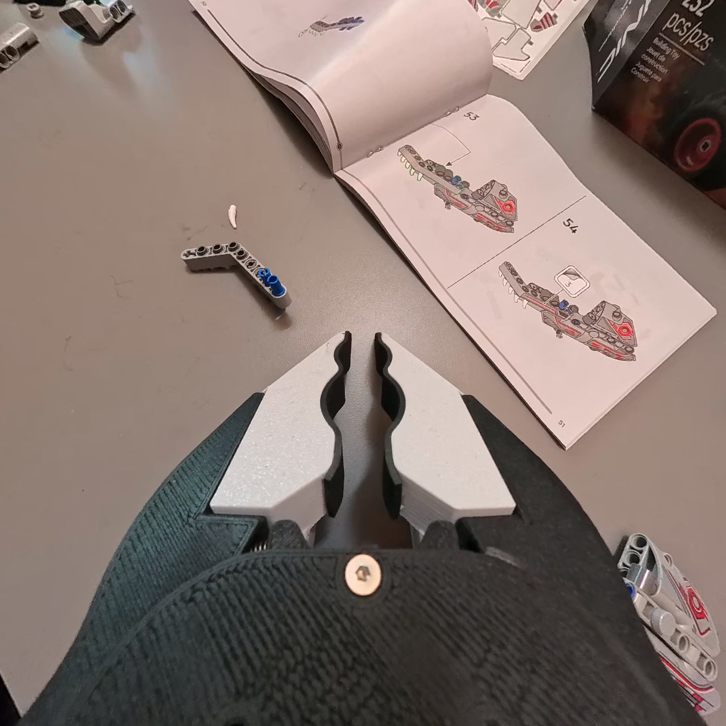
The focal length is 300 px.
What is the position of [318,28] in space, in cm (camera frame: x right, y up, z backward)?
(-2.9, 21.6, -19.6)

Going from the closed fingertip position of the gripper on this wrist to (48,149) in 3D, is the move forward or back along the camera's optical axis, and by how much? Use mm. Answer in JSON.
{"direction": "forward", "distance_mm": 23}

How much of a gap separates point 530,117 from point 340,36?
5.18 inches

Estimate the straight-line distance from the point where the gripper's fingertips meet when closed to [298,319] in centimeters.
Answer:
3.4

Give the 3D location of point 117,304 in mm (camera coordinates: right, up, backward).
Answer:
(-124, 29, -153)

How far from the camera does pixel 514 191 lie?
0.607 ft

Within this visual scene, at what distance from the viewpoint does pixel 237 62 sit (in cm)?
20.3

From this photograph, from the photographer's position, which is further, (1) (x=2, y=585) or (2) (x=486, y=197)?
(2) (x=486, y=197)

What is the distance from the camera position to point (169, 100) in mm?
191

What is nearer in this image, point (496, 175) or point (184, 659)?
point (184, 659)

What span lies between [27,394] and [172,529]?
0.14m

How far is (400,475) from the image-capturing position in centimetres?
7.0

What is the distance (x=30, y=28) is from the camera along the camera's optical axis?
0.19 m

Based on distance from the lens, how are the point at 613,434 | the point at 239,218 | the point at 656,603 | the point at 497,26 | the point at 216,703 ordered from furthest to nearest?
the point at 497,26
the point at 239,218
the point at 613,434
the point at 656,603
the point at 216,703

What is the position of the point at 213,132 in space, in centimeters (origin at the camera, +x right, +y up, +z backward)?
(-9.1, 14.1, -18.6)

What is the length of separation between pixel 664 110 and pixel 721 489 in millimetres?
217

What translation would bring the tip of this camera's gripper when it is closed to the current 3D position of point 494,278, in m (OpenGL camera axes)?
(0.073, 0.033, -0.017)

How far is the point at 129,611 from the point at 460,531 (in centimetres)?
5.9

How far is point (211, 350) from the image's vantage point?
15.0 cm

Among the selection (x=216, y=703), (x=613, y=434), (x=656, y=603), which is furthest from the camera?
(x=613, y=434)

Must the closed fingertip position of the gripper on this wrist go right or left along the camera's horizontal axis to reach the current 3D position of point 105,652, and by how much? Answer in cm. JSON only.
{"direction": "left", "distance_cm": 3.8}

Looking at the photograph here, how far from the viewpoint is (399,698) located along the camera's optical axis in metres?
0.04

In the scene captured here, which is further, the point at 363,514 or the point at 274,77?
the point at 274,77

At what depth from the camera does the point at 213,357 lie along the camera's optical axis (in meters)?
0.15

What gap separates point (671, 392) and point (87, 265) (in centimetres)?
30.9

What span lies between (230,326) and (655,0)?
0.964ft

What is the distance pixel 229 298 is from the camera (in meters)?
0.16
